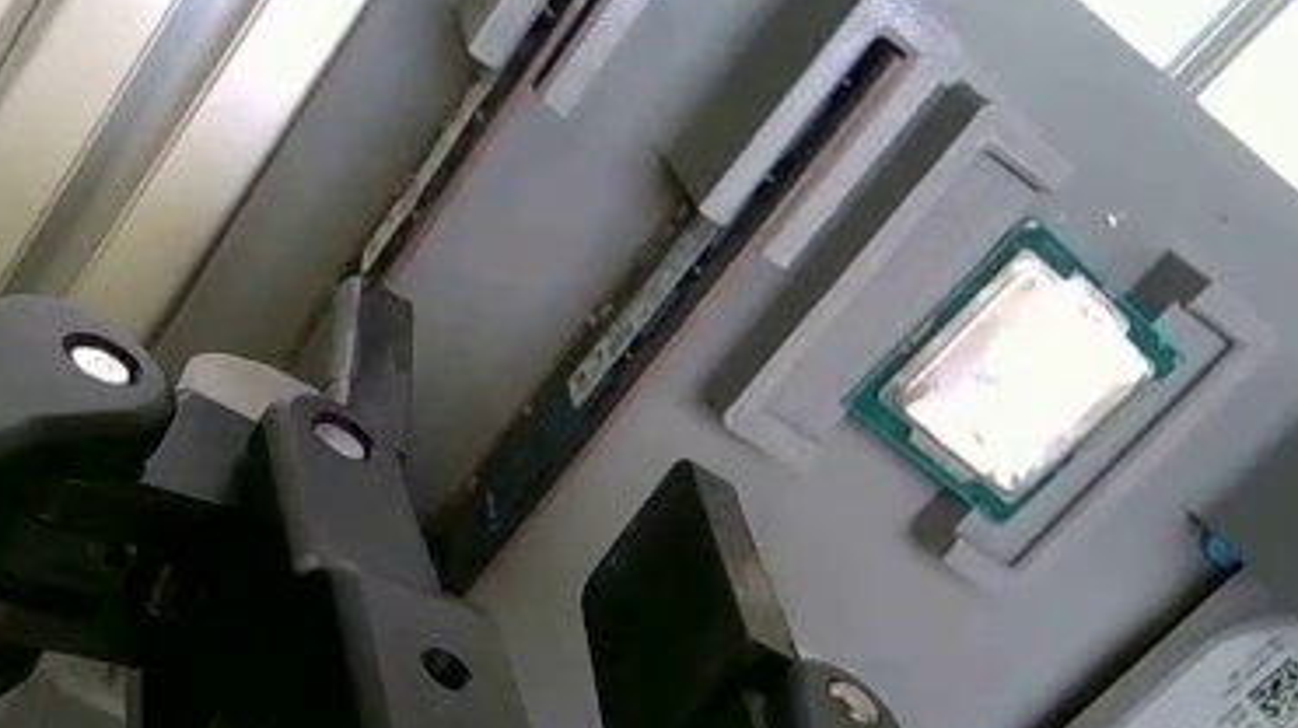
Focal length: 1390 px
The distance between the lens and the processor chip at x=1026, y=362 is 0.204 m.
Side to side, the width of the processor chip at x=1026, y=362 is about 0.036 m.
